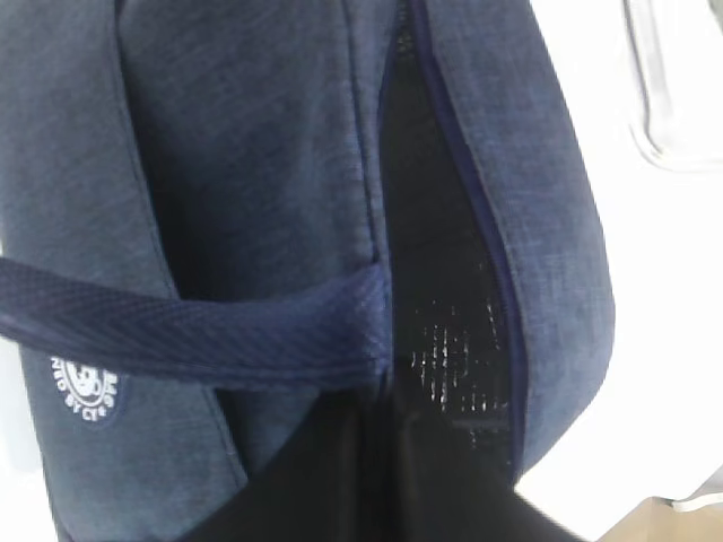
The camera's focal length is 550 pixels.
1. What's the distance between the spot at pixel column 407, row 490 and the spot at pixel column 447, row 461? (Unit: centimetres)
0.9 centimetres.
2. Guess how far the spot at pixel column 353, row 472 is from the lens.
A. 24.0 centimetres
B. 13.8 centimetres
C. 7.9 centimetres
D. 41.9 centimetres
C
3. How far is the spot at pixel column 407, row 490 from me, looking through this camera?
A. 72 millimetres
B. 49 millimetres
A
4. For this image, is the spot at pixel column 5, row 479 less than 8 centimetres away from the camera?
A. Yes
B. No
B
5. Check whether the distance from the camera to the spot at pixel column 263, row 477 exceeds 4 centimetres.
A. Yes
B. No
A
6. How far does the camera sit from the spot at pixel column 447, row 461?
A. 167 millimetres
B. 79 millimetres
B
